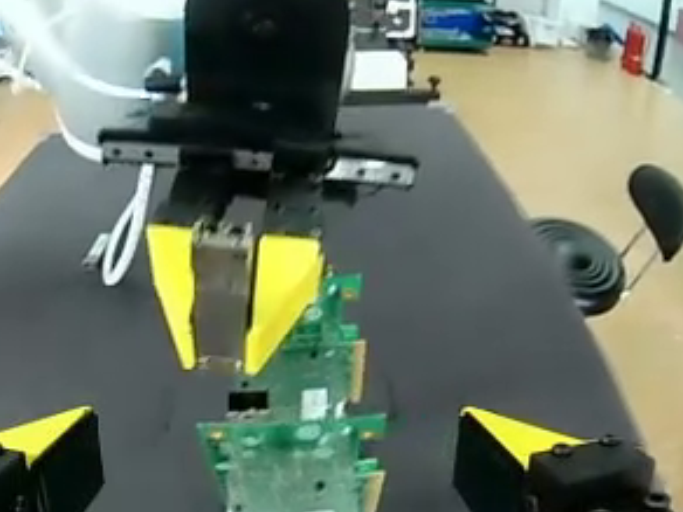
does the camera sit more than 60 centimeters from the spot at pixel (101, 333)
no
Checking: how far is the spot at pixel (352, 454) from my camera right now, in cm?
17.9 centimeters
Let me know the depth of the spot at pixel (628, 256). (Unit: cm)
160.5 centimeters
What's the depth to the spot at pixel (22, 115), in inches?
114.1 inches
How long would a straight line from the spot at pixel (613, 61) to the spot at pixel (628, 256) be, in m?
3.022 meters
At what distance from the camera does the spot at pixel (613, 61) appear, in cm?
367.5 centimeters
